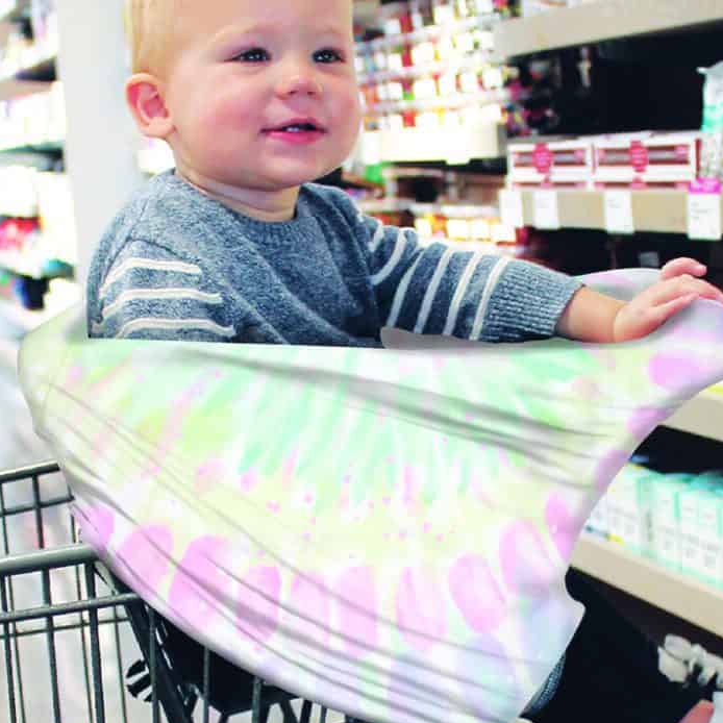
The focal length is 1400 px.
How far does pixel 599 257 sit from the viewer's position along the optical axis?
3.15 m

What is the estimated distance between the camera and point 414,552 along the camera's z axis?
1047mm

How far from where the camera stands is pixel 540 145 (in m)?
2.89

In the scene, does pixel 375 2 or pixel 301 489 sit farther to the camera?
pixel 375 2

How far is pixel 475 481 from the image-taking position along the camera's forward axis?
1051 mm

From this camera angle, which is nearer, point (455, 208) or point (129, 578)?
point (129, 578)

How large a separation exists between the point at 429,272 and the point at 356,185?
2.84m

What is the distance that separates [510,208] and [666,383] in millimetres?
1931

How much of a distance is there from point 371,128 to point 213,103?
8.49 ft

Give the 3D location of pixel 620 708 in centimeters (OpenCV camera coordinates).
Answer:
(31, 41, 169)

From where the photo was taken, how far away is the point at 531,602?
1045 millimetres

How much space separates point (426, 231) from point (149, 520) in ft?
8.55

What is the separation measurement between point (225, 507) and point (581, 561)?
1.91 m

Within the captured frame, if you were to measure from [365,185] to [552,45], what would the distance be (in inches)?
63.1

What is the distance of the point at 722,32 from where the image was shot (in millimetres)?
2963

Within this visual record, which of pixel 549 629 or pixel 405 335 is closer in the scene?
pixel 549 629

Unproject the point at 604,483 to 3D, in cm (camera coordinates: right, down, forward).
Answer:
(18, 9, 107)

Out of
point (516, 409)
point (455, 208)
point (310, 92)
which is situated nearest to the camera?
point (516, 409)

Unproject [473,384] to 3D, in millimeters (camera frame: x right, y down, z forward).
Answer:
(83, 17, 1048)

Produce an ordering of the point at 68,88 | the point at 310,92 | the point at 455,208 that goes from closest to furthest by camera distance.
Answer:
the point at 310,92 → the point at 455,208 → the point at 68,88

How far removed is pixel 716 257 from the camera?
10.1 feet

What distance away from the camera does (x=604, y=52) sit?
295cm

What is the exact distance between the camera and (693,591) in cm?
255
